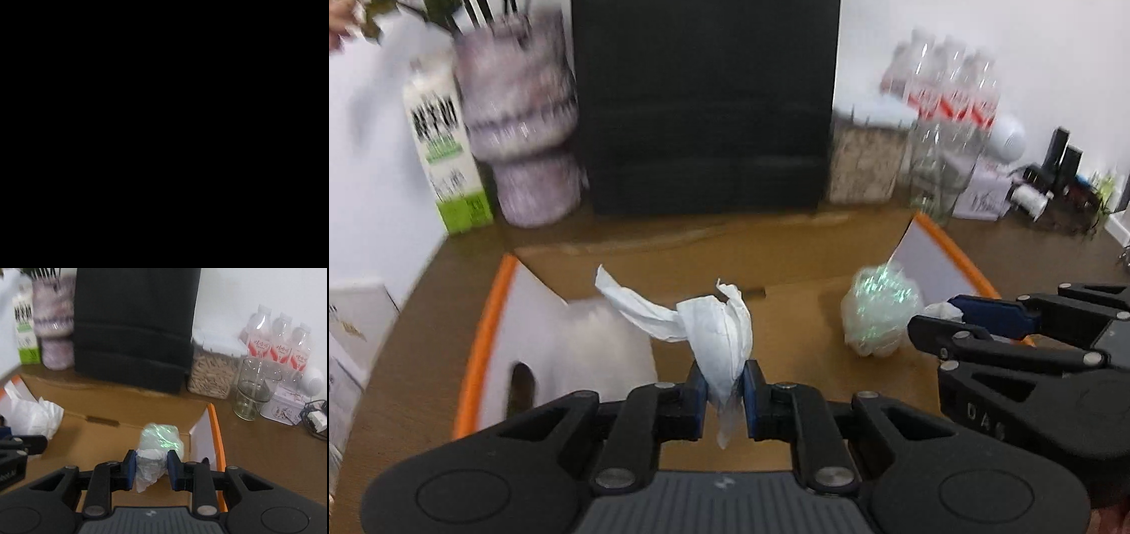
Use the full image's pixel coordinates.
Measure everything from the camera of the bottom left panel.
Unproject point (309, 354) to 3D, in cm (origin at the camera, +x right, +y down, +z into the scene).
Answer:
(37.6, -12.3, 37.3)

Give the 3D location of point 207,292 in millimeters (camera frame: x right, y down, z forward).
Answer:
(106, -256, 389)

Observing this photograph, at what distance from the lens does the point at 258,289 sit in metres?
0.357

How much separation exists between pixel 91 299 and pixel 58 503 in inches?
15.33

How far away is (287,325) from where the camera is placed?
36.6 cm

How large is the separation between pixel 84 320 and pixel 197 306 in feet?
0.863

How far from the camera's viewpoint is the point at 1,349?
1.855 ft

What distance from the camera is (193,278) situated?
27.8cm

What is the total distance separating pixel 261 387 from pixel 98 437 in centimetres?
33.3

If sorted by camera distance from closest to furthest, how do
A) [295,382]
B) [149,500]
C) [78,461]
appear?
[149,500] → [78,461] → [295,382]

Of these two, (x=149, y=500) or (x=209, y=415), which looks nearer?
(x=149, y=500)

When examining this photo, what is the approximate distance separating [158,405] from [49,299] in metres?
0.340

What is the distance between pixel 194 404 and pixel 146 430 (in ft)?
0.290

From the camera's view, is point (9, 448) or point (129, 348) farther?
point (129, 348)

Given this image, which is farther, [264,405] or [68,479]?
[264,405]

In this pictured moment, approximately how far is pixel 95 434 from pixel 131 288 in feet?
0.894

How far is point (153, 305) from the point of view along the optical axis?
32.6 centimetres

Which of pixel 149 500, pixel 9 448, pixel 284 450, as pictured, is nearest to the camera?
pixel 9 448

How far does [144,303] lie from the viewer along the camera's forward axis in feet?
1.074

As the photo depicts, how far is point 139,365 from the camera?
1.305 ft

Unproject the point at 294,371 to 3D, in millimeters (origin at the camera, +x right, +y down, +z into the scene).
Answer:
(332, -78, 397)

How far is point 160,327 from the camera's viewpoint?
34.7cm

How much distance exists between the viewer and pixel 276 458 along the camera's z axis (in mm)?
294
